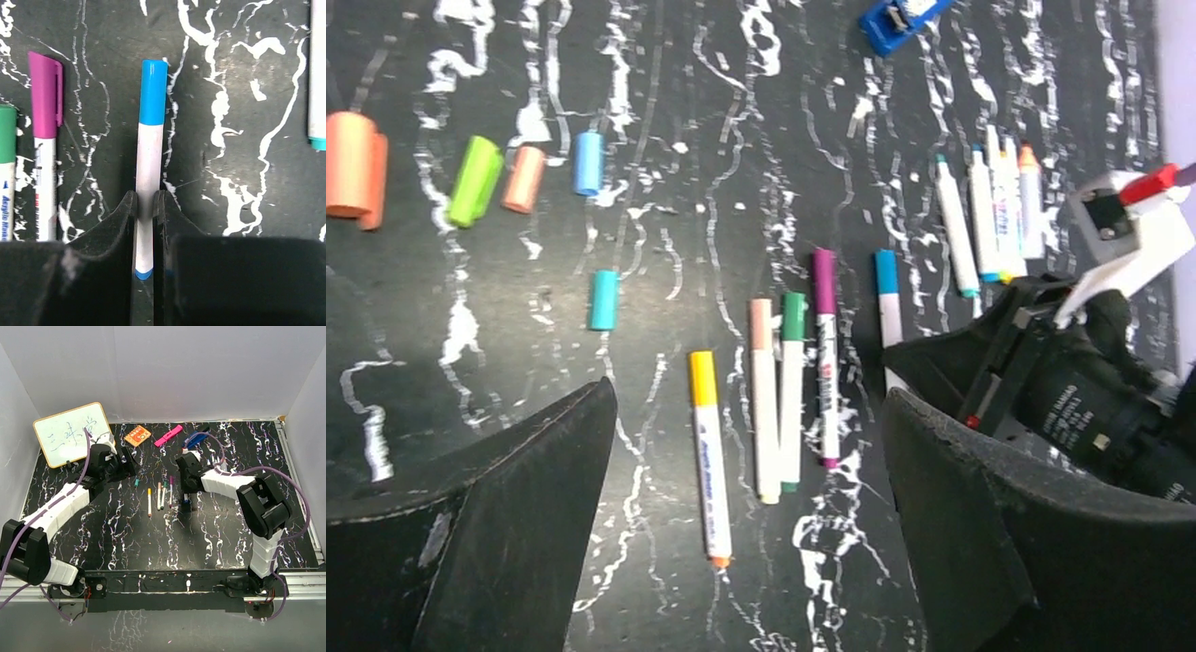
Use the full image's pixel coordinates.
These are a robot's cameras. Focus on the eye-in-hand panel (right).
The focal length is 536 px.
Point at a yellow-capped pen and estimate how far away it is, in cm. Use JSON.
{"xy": [710, 456], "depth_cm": 29.8}
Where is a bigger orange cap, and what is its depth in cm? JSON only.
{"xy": [351, 165], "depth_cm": 21.2}
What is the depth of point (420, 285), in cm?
24.0
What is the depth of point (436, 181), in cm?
24.5
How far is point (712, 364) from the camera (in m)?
0.311
